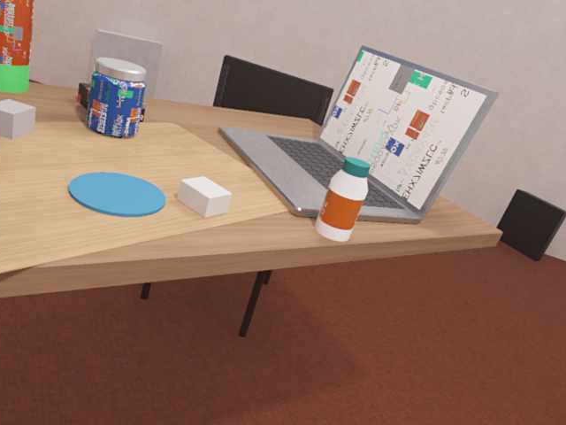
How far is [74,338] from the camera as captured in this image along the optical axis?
1.403m

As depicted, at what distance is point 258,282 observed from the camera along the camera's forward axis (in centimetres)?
155.0

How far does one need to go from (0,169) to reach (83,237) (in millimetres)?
147

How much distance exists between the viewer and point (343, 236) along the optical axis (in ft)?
1.798

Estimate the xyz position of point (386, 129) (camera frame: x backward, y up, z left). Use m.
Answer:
(-0.760, 0.133, -0.167)

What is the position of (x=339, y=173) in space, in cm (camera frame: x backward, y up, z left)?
(-53.3, 4.4, -6.4)

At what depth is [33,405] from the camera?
116.3 centimetres

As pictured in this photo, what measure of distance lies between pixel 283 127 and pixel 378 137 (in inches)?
10.59

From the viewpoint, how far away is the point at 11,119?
0.525 metres

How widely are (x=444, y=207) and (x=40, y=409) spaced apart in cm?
108.4

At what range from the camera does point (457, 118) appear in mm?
653

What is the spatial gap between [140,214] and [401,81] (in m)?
0.492

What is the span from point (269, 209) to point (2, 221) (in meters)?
0.288

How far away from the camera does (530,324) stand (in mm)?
2382

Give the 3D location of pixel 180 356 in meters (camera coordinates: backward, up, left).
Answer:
(-1.471, -0.456, 0.324)

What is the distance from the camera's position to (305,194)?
62.2 centimetres

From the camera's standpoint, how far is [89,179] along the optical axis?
0.492 m
